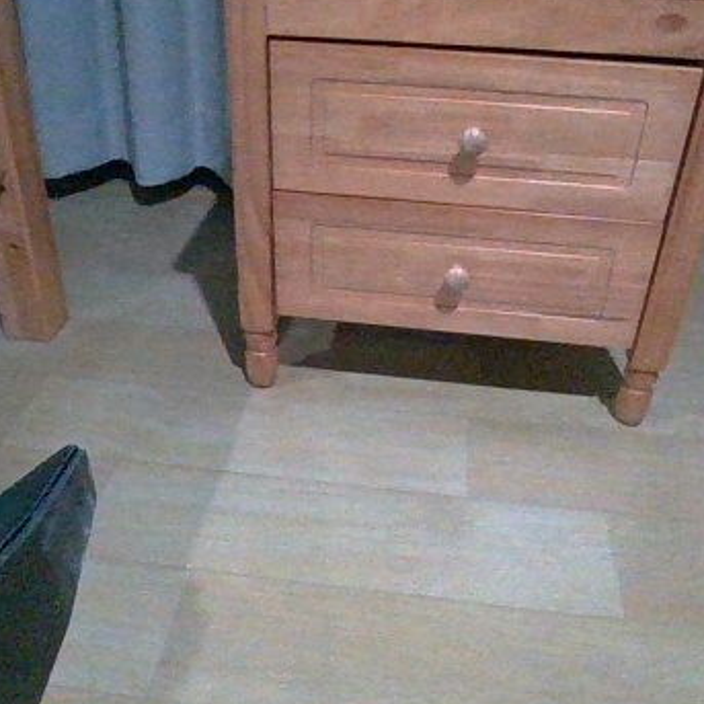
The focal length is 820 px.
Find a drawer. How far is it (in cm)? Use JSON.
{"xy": [407, 124], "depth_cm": 72.2}
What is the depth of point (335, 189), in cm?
76.6
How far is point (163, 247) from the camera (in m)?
1.18
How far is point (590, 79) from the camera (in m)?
0.68
